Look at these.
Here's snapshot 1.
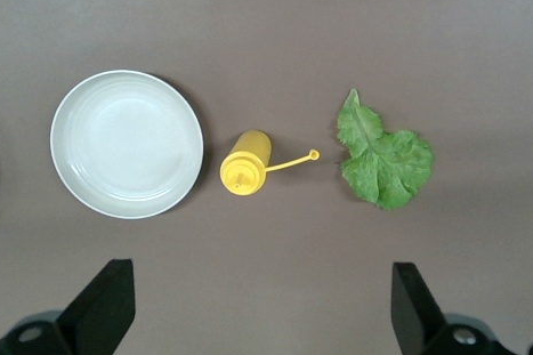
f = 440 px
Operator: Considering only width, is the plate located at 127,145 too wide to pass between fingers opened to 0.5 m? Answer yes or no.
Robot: no
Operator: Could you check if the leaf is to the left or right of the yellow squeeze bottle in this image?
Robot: right
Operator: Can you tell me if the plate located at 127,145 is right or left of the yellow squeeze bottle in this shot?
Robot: left
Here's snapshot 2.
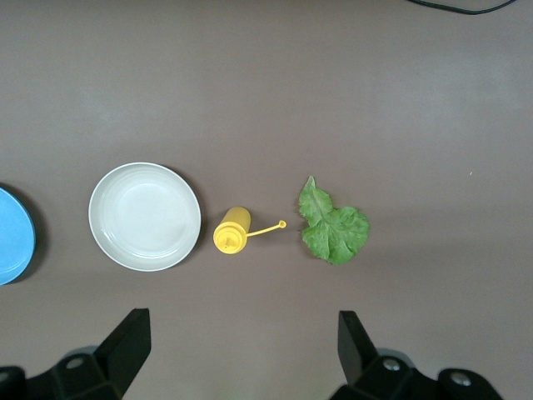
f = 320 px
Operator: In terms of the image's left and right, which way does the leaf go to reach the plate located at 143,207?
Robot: left
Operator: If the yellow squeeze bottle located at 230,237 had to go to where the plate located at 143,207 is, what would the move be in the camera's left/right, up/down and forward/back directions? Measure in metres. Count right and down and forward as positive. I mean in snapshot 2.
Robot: -0.175, -0.038, 0.139
